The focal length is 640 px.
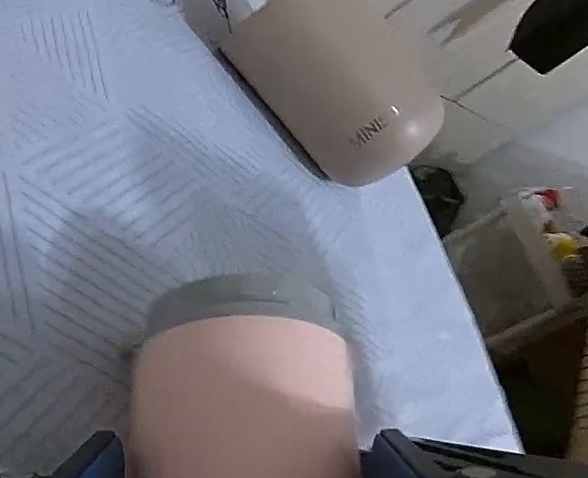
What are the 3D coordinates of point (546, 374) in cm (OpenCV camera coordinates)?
(39.3, 20.1, 92.7)

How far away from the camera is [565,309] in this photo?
1004 mm

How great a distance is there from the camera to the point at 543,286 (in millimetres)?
1060

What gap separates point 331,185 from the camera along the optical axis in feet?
1.139

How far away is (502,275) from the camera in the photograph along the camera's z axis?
44.82 inches

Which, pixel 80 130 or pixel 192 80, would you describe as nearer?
pixel 80 130

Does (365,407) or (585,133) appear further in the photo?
(585,133)

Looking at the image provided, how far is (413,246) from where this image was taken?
0.394m

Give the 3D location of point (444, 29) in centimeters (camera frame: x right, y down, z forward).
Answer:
(22.3, -31.0, 89.9)

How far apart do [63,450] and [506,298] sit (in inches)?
42.57

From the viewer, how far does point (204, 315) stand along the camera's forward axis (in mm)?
142

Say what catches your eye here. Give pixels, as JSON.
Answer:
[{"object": "grey rim band", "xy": [243, 299]}]

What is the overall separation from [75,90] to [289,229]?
116 millimetres

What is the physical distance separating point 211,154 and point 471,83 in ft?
3.048

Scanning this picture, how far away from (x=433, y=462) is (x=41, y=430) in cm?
10.1

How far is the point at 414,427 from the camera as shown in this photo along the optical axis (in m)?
0.298

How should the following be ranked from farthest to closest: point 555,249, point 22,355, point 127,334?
point 555,249
point 127,334
point 22,355

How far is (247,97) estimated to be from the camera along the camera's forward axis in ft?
1.054
